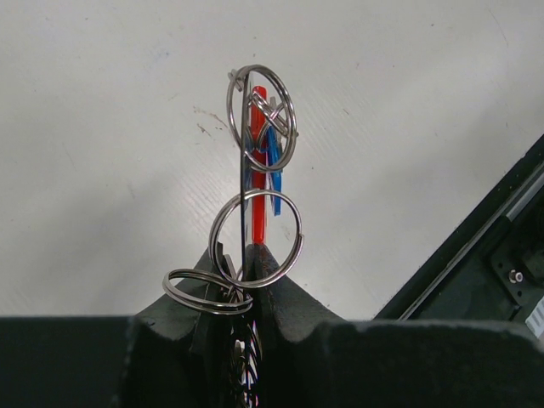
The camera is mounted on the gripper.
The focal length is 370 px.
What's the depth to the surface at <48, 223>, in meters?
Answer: about 0.261 meters
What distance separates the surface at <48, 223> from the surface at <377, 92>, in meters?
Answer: about 0.320 meters
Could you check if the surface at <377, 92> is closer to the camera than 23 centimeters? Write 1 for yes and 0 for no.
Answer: 0
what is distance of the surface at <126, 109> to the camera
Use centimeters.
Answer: about 28.8 centimeters
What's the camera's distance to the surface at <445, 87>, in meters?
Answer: about 0.408 meters
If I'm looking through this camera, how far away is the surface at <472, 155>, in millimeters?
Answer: about 413 millimeters
